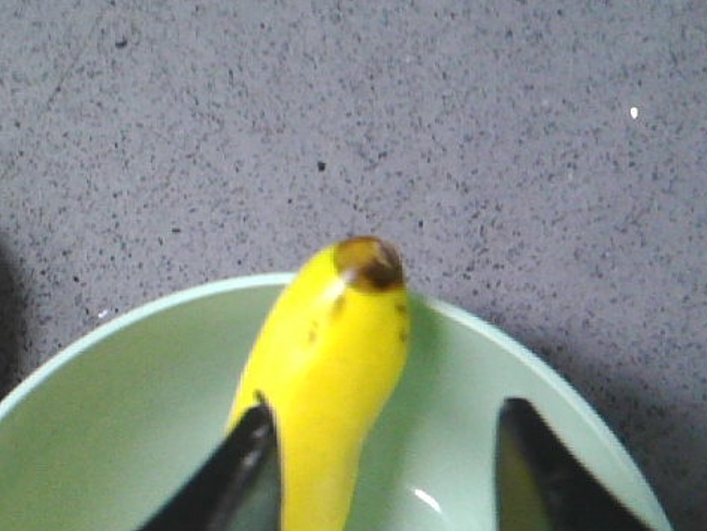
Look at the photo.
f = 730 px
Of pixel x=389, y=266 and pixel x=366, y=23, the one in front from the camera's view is pixel x=389, y=266.
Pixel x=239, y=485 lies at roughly nine centimetres from the camera.
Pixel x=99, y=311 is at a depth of thirty-one centimetres.
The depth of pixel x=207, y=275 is thirty-two centimetres.
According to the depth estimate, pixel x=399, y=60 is thirty-five centimetres from the camera.
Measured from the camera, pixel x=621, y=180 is thirty-two centimetres away.
